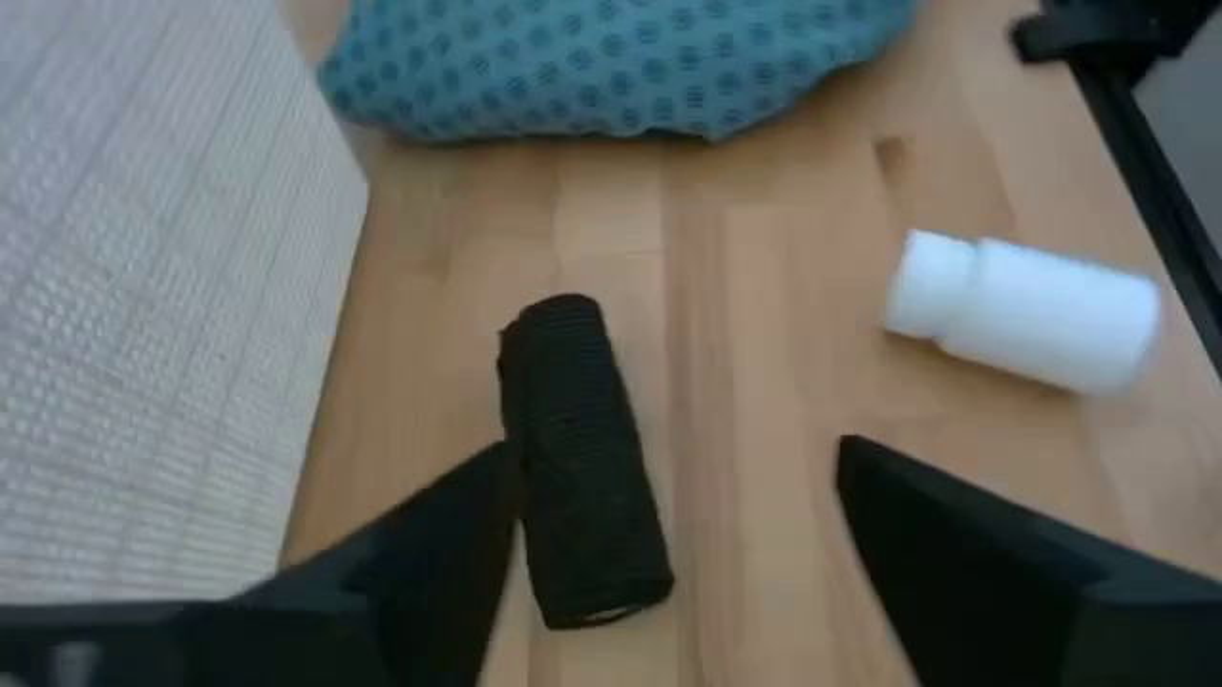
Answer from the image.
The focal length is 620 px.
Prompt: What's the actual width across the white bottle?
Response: 38mm

